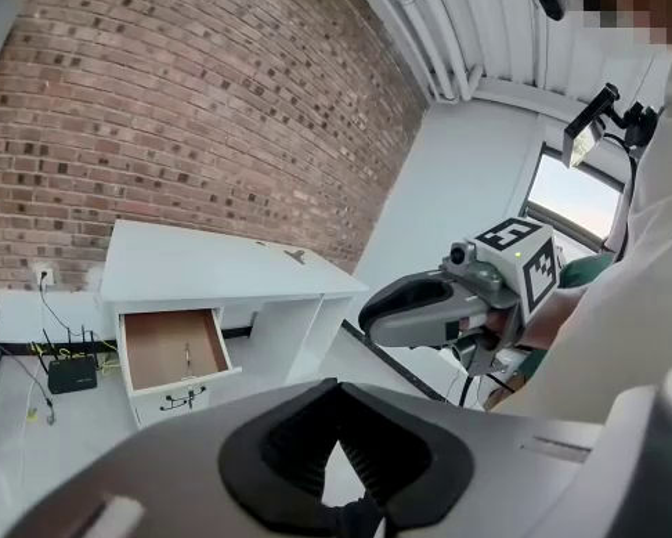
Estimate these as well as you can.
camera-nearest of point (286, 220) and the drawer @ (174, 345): the drawer @ (174, 345)
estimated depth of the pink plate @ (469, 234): not in this picture
